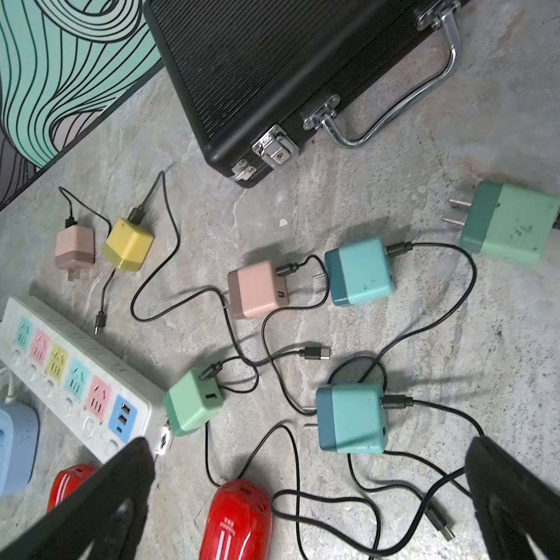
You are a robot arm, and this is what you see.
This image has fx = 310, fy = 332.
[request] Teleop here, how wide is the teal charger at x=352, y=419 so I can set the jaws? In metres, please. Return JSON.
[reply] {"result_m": 0.048}
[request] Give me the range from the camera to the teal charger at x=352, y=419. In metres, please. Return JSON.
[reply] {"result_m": 0.217}
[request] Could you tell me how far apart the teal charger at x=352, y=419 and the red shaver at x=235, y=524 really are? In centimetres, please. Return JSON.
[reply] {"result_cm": 12.6}
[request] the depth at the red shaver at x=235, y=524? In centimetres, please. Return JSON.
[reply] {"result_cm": 24.3}
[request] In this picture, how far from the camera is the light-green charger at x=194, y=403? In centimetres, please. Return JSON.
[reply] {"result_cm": 27.5}
